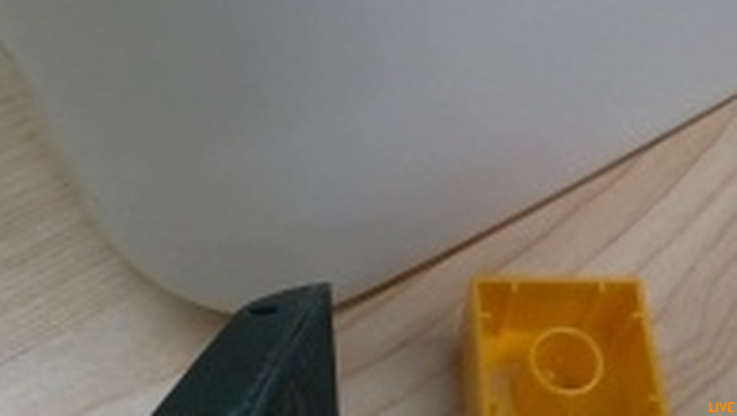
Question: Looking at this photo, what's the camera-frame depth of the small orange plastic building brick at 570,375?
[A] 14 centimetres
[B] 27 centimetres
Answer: A

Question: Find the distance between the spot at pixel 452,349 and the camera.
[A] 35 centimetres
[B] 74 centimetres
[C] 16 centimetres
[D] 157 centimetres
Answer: C

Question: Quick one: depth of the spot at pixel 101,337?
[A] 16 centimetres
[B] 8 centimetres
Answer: A

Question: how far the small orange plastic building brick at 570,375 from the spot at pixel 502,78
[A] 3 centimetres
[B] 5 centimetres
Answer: B

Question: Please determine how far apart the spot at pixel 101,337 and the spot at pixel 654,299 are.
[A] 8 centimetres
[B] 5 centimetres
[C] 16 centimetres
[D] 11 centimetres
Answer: D

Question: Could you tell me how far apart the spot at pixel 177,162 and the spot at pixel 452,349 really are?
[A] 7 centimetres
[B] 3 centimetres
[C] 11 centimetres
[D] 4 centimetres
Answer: A

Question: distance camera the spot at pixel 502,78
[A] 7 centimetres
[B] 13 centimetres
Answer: B

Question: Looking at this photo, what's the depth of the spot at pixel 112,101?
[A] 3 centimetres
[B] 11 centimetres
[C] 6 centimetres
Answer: B

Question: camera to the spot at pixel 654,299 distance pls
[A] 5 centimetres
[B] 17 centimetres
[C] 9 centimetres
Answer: B

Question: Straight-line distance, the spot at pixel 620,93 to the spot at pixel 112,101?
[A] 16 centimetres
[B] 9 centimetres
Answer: B

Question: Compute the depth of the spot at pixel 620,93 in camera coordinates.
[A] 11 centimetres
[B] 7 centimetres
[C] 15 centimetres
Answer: C

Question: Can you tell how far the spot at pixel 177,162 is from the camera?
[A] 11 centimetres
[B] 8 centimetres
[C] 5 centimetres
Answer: A

